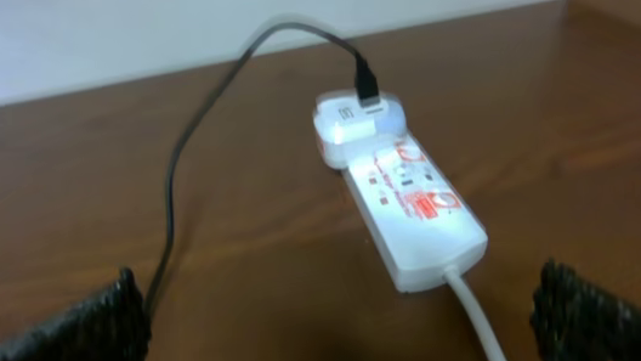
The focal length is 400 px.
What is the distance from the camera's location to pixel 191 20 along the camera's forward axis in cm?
50.5

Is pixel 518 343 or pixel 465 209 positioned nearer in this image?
pixel 518 343

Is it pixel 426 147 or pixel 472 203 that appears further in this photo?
pixel 426 147

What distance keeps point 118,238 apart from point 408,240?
224 mm

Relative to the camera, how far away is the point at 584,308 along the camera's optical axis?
7.7cm

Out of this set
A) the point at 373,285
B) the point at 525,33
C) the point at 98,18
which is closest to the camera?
the point at 373,285

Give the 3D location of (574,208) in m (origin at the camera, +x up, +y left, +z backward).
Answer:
(-0.020, -0.186, -0.281)

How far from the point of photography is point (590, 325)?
0.248 ft

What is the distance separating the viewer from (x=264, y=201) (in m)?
0.325

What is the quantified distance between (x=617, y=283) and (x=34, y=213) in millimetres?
447

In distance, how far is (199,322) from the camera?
24.8 centimetres

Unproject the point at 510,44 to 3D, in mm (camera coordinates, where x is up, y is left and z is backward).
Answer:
(176, -246, -495)

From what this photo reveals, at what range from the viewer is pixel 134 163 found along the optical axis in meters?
0.389

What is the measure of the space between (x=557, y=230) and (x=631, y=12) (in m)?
0.430

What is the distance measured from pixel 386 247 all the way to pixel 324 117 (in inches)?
4.38

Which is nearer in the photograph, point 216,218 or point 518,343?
point 518,343

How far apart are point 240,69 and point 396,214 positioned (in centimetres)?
34.9

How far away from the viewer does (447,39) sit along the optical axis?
20.72 inches

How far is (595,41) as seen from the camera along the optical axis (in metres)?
0.475

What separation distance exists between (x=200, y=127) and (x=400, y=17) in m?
0.336

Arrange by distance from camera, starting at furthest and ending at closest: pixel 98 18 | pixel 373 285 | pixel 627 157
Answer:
pixel 98 18, pixel 627 157, pixel 373 285

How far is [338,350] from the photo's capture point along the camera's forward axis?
22.4 cm

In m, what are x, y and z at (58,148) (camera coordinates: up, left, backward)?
(0.034, 0.281, -0.426)
